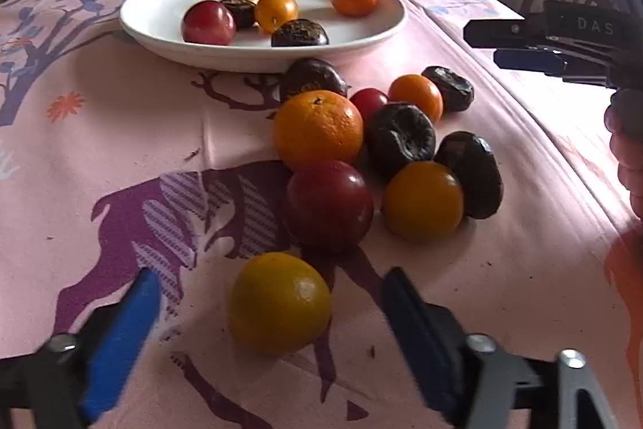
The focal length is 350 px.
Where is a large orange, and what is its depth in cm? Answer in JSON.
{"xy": [318, 125], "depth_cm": 16.0}
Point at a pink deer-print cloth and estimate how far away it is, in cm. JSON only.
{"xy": [48, 158], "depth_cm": 19.2}
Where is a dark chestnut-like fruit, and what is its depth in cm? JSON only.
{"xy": [466, 153], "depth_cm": 14.4}
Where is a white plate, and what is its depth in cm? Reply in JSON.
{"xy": [153, 11], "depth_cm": 29.6}
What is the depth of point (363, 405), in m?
0.109
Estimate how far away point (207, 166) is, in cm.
18.9
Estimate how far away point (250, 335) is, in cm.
11.1
